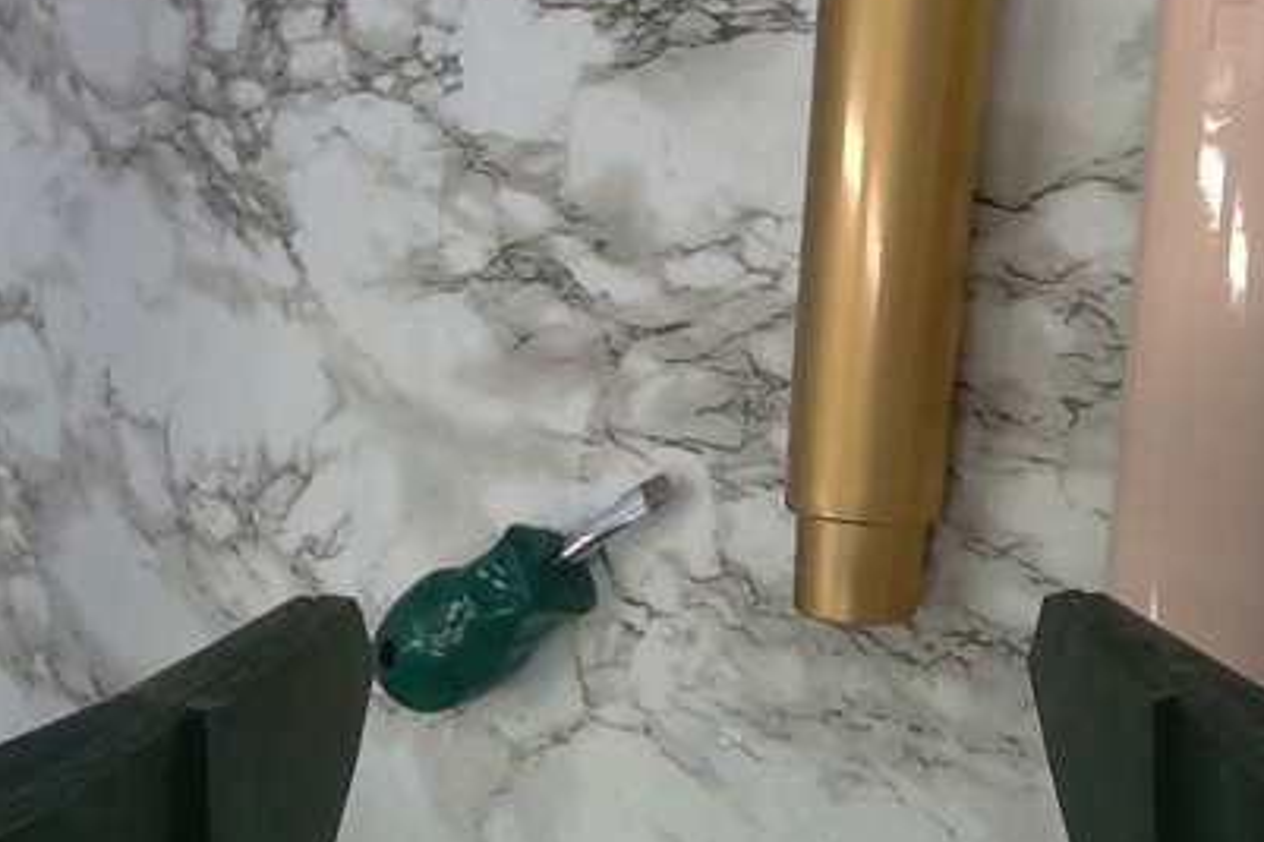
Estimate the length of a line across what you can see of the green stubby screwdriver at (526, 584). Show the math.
True size ≈ 2.6 cm
Edges: (499, 539), (553, 628)
Size in the image = √((553 - 499)² + (628 - 539)²) = 104 px
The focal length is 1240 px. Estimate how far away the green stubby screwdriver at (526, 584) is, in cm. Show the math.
Depth = focal length · true size / size in the image = 1240 · 2.6 / 104 = 31.0 cm
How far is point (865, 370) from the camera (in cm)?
23.3
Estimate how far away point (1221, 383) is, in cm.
19.2
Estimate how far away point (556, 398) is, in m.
0.324
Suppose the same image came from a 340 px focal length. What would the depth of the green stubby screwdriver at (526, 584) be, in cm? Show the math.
Depth = focal length · true size / size in the image = 340 · 2.6 / 104 = 8.5 cm
